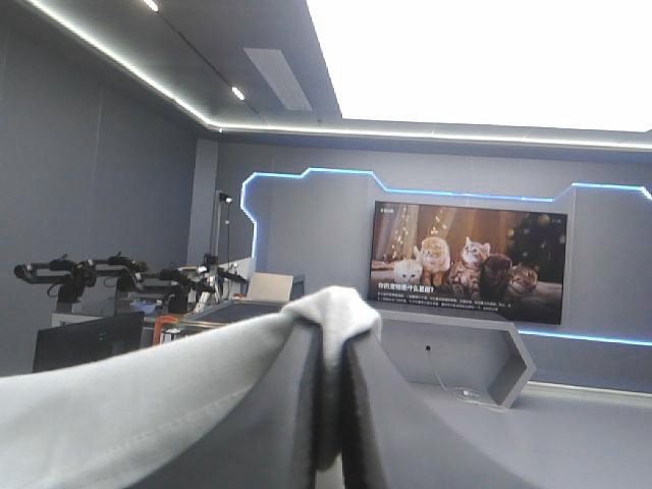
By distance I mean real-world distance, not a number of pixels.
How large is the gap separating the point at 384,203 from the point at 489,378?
191.3cm

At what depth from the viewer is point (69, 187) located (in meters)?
3.51

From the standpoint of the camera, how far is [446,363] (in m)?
4.77

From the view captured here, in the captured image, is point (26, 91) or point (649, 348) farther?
point (649, 348)

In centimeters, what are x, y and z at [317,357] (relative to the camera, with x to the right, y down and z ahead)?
(-0.2, 2.7, 9.9)

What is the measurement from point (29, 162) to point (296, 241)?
2.77 meters

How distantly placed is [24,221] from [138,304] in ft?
3.38

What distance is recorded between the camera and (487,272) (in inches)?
191.31

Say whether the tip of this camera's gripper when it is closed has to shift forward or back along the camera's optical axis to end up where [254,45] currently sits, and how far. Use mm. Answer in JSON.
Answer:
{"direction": "forward", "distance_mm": 3119}

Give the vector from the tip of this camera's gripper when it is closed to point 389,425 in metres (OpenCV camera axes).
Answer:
(0.008, -0.002, -0.048)

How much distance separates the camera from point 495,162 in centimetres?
503.1

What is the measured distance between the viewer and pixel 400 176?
5.20 metres

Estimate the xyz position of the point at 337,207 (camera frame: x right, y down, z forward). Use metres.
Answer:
(0.135, -0.144, 5.314)

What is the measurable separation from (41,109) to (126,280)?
128.3 centimetres

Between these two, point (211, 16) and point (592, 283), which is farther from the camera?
point (592, 283)

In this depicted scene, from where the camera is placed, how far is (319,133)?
5149 millimetres

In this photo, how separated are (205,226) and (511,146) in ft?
10.83

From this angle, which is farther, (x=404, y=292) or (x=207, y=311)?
(x=404, y=292)

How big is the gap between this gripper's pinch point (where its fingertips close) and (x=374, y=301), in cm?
495.7

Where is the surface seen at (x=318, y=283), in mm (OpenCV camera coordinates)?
(-69, 652, 5209)

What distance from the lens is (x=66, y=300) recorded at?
2.57m

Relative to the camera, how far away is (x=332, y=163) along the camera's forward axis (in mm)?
5402

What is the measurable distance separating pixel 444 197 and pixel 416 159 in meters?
0.49

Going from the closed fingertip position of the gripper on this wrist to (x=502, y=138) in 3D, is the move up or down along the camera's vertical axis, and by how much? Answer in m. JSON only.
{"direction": "up", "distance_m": 0.802}

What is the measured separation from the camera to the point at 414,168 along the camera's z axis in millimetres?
5179
